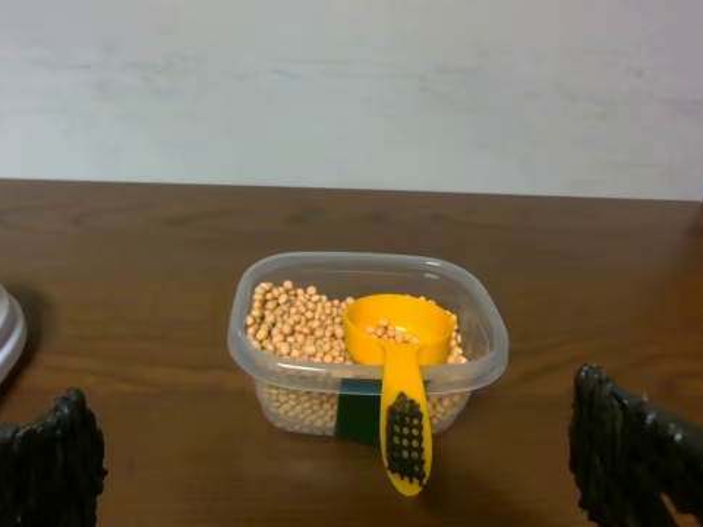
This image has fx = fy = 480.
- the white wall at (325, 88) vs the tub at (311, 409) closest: The tub.
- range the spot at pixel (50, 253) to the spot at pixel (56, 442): 433 millimeters.
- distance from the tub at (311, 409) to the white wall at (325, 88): 410 millimeters.
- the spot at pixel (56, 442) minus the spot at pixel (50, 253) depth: -359 millimeters.
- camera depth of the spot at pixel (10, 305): 320 millimeters.
